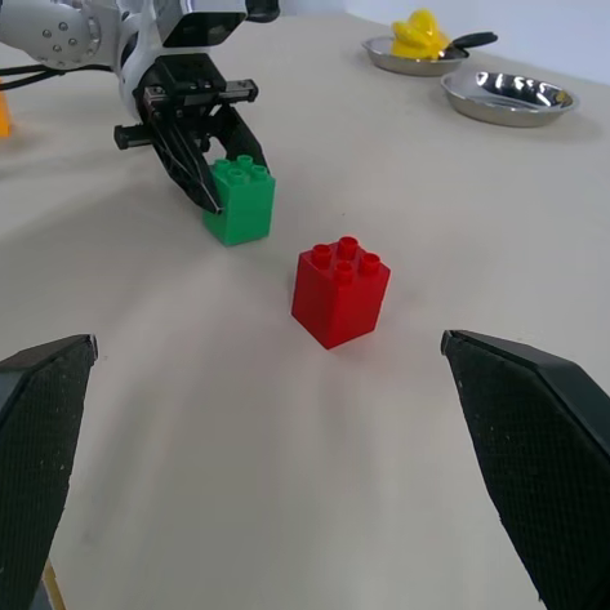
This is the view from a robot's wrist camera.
- Width across the red cube, please. Answer in millimeters.
- 41 mm
- What's the camera depth reading for the red cube, in millimeters?
- 225 mm
